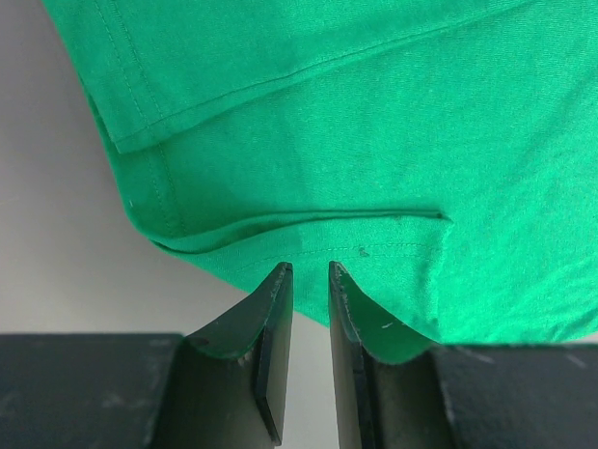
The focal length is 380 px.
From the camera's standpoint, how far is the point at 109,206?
0.525 ft

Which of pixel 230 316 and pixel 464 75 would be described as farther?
pixel 464 75

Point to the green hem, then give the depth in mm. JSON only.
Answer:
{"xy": [312, 223], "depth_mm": 171}

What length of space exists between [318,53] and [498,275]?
151 millimetres

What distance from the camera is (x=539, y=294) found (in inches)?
8.42

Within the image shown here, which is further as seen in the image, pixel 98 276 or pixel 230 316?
pixel 98 276

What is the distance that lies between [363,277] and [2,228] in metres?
0.161

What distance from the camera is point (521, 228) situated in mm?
192

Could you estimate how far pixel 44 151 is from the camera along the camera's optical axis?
14.8 cm

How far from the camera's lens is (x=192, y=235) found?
0.160 m

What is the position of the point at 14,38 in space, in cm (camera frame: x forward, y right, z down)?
(13.1, -9.8, -6.4)

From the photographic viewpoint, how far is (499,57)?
15.3cm

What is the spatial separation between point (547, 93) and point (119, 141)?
0.180m

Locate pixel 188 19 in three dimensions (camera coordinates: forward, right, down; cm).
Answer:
(13.2, -3.9, -7.2)

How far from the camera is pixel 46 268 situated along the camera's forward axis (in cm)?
16.8

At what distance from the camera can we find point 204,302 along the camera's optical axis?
18.7 cm

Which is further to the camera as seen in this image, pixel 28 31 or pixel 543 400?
pixel 28 31

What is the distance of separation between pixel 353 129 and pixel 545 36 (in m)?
0.087
